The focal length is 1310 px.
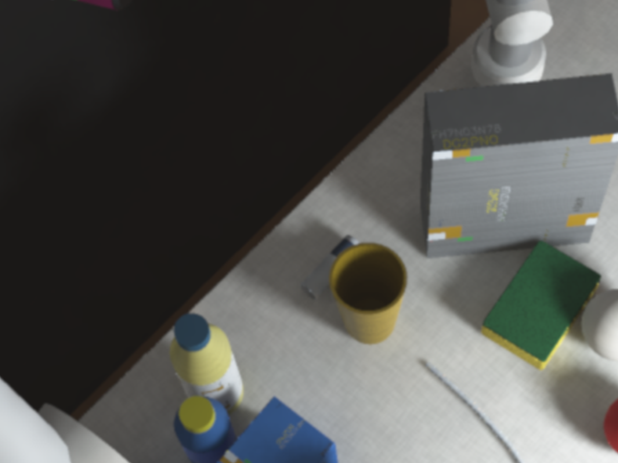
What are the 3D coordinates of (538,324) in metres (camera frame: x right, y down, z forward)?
(0.213, 0.086, 1.226)

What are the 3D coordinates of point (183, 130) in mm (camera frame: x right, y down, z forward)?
(-167, -134, 1725)

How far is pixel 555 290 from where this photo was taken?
1.239m

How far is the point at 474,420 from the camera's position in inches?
48.09

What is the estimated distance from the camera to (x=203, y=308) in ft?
4.212

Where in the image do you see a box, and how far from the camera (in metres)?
(517, 163), 1.123 metres

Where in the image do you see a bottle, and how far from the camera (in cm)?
(205, 361), 111.6 cm

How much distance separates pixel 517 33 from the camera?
1.265 meters

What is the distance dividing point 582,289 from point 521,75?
0.777ft

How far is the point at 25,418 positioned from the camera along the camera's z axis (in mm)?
958

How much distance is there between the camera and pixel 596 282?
1240mm

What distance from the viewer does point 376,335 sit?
1.228 meters

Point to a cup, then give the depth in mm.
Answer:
(368, 289), 1258 mm

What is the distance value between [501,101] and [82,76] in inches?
21.44

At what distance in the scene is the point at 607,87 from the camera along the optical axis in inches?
43.68
